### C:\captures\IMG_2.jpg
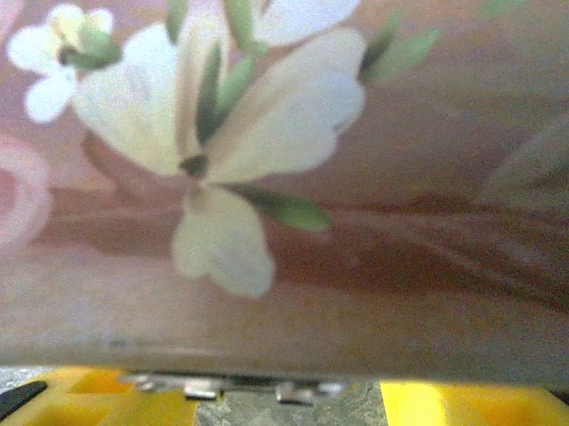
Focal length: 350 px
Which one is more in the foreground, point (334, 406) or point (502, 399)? Point (502, 399) is closer to the camera.
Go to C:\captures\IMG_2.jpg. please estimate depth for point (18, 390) Estimated at 6.3 centimeters.
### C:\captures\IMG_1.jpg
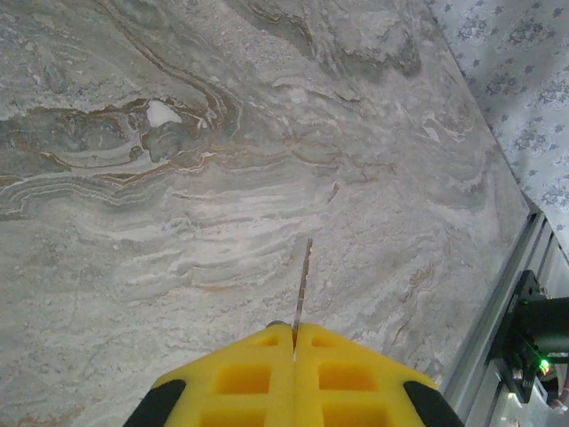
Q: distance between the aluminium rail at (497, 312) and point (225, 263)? 36.4 centimeters
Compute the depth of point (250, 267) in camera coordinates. Approximately 22.2 centimeters.
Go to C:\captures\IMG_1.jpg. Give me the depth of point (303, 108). It's about 30.7 centimeters away.
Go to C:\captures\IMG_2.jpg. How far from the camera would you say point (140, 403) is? Approximately 5.9 centimeters.
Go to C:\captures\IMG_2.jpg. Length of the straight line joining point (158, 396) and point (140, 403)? They're about 0.7 centimeters apart.
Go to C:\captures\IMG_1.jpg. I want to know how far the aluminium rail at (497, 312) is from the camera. The depth is 41.1 centimeters.
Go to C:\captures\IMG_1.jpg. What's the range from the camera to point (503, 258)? It's about 47.8 centimeters away.
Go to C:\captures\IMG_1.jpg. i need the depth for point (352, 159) Somewhere near 32.7 centimeters.
